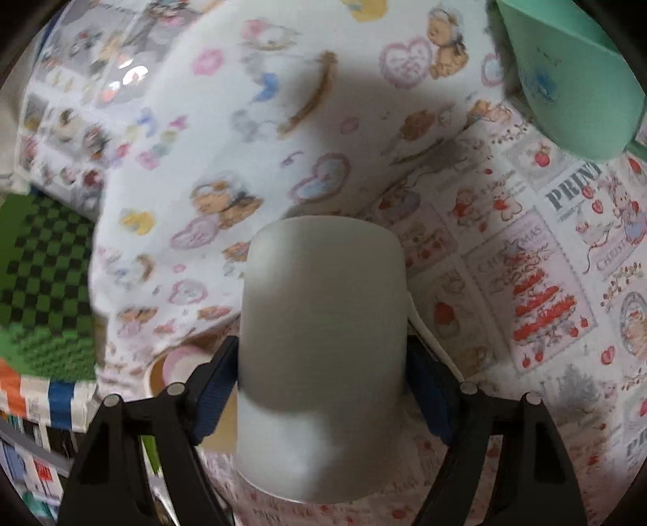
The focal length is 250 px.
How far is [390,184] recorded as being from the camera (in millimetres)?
149

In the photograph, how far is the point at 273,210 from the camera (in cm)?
12.9

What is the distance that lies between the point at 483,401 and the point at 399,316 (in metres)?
0.04

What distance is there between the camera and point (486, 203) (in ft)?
0.37

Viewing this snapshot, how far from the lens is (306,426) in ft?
0.23

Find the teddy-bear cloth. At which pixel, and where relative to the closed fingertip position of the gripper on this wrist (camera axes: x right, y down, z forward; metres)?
[242, 162], offset (-0.034, -0.083, -0.036)

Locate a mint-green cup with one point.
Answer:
[565,76]

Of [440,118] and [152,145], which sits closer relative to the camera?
[152,145]

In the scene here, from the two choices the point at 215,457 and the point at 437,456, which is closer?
the point at 437,456

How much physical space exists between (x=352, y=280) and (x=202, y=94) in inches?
3.31

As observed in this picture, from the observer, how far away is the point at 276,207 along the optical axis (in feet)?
0.42

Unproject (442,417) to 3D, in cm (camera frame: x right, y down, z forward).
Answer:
(3.8, 4.5, 6.2)

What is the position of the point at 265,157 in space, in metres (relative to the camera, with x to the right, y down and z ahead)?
(-0.024, -0.049, 0.096)

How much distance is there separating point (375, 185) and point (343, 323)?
3.95 inches

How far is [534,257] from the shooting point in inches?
3.62

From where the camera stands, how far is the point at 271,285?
0.275 feet

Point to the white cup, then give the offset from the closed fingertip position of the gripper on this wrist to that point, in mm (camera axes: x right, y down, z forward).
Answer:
(322,344), offset (-1, -14, -53)

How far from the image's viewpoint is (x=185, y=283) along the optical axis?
157mm

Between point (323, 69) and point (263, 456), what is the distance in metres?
0.14

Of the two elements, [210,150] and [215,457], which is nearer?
[210,150]
